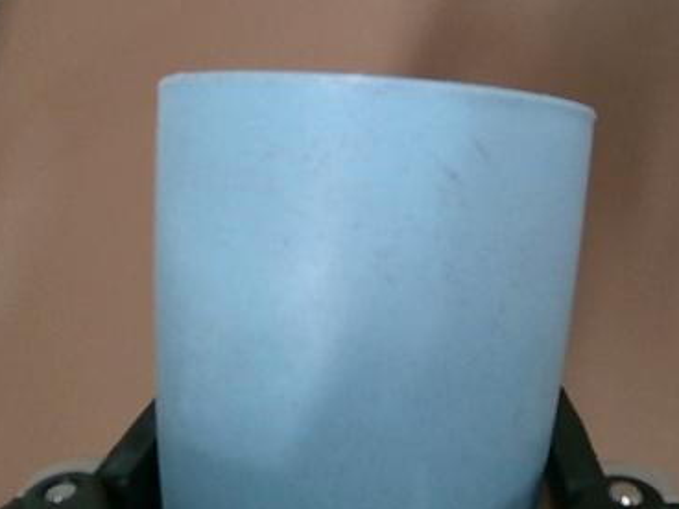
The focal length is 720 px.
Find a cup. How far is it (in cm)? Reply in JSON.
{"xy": [368, 235], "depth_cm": 9.6}
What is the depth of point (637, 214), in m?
0.456
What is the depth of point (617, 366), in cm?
44.3
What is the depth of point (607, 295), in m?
0.451
